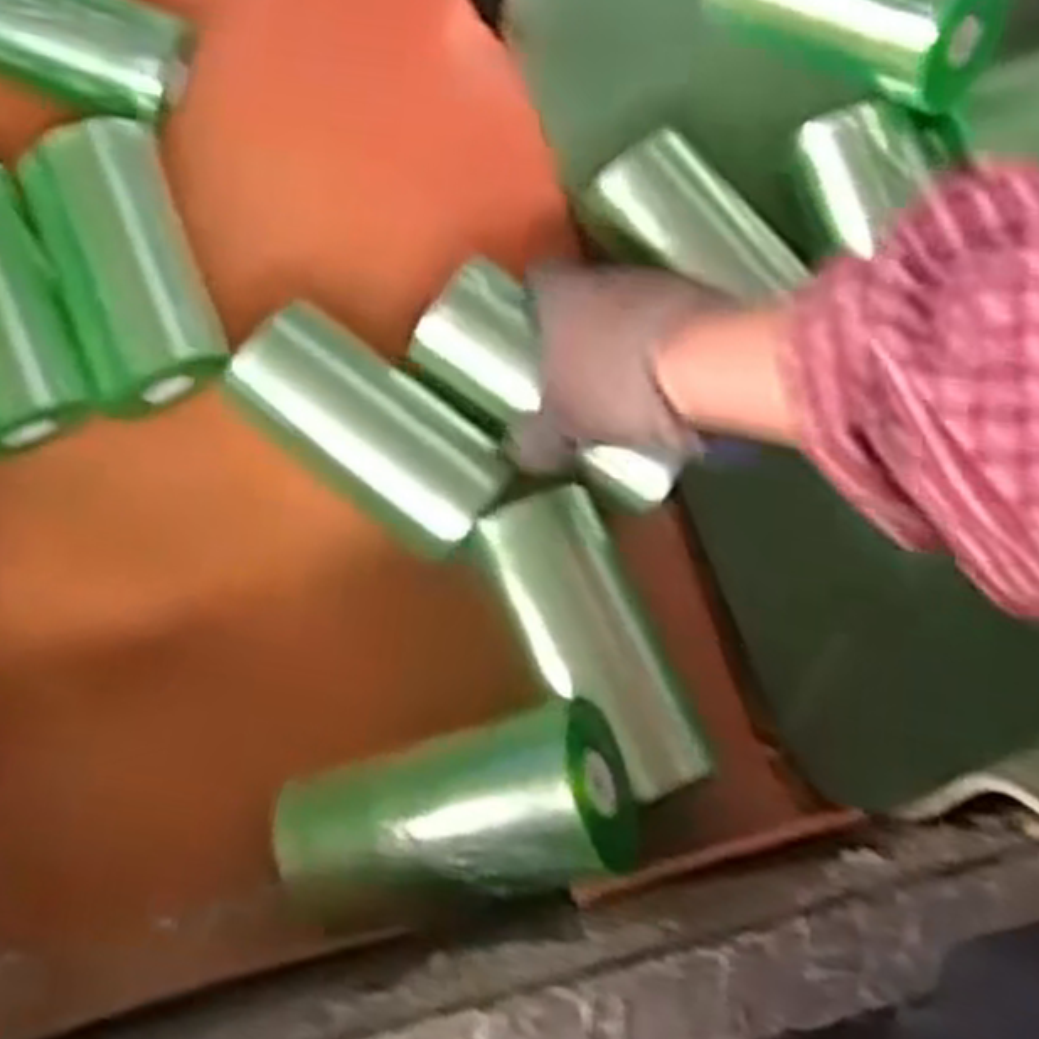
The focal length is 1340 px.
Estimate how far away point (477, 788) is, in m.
0.476
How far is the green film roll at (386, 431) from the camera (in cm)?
57.2
